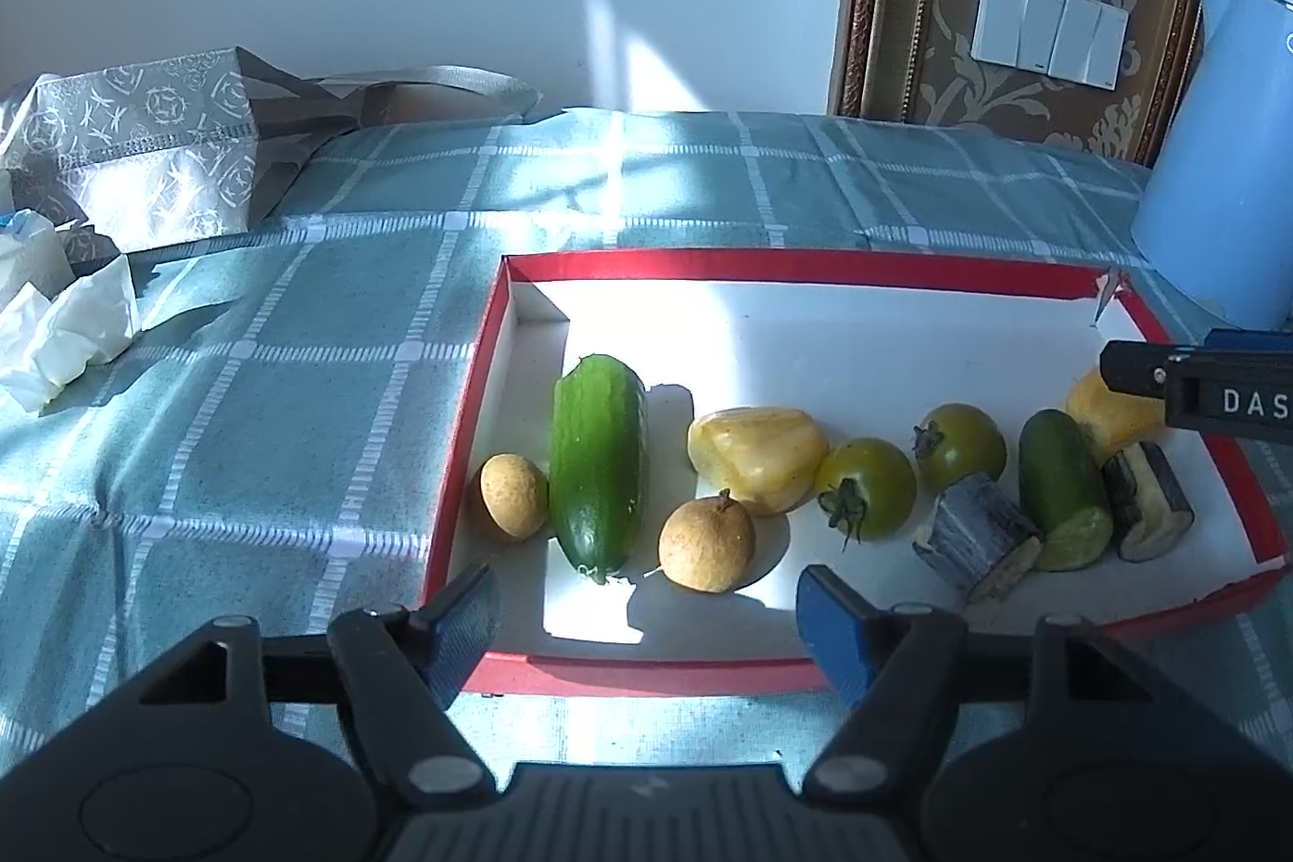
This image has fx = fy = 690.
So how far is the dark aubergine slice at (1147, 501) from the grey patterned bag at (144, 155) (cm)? Somewhere around 55.4 centimeters.
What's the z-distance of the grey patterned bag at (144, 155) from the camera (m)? I'd estimate 0.332 meters.
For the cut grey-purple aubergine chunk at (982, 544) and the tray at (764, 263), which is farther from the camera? Looks like the tray.
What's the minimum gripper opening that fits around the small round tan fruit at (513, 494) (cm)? roughly 2.1 centimeters
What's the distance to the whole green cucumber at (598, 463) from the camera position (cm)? That's 21.2 centimeters.
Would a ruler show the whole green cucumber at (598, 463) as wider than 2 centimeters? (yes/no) yes
